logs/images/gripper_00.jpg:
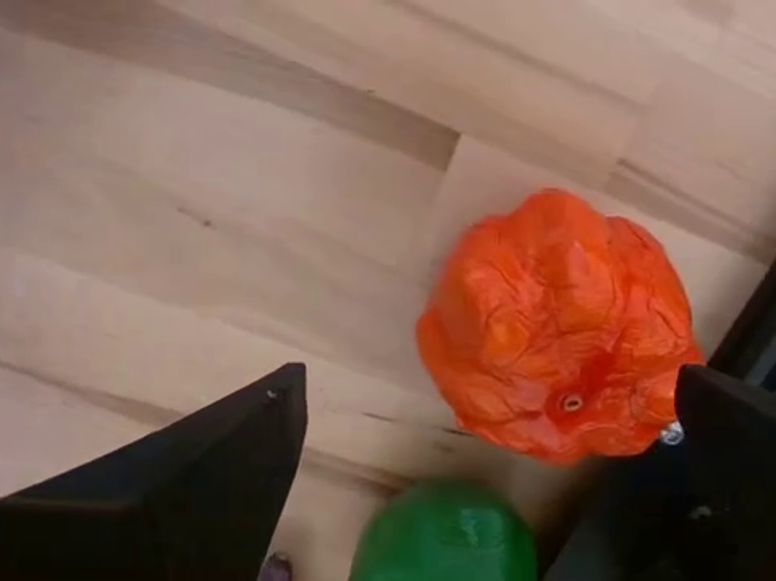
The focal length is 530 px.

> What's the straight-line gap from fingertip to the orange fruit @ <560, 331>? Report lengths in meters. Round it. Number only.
0.04
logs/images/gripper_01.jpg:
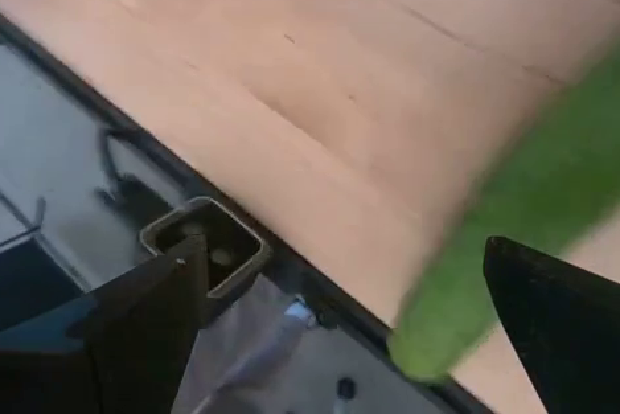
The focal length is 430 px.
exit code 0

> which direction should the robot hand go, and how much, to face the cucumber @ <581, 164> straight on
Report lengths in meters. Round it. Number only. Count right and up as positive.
(0.07, 0.02)
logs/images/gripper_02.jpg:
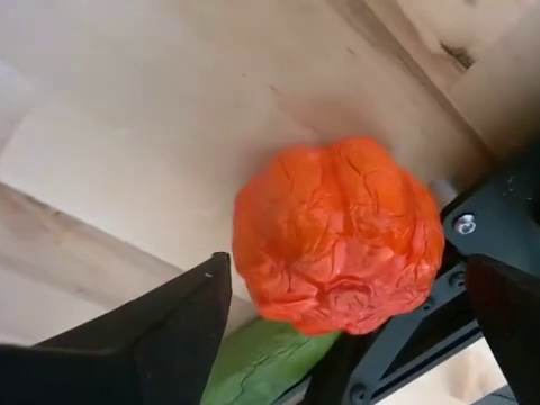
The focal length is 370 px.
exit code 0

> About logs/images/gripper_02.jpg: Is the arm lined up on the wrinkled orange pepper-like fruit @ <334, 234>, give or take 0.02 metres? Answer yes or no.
yes
